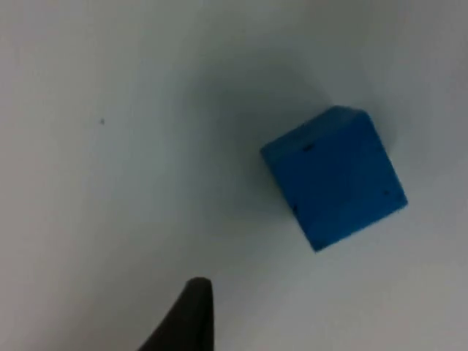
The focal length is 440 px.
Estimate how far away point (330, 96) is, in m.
0.245
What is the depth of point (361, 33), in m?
0.239
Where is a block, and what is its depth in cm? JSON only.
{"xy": [333, 175], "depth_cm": 20.1}
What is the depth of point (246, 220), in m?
0.259
